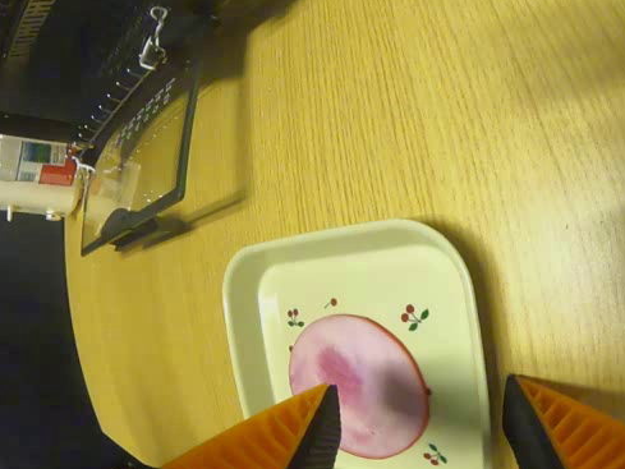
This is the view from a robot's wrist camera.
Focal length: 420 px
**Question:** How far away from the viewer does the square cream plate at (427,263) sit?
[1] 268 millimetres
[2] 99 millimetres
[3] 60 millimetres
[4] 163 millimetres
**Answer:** 4

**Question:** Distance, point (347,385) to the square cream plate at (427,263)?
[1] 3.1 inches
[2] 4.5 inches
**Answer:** 1

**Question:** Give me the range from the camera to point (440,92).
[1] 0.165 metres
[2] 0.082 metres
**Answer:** 1

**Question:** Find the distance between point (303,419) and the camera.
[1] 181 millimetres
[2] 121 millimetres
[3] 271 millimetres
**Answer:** 2

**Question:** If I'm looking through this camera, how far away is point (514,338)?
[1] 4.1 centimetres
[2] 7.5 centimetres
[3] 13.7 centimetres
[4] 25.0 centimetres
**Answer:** 3

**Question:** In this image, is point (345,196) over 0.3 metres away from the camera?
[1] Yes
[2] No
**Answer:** 2

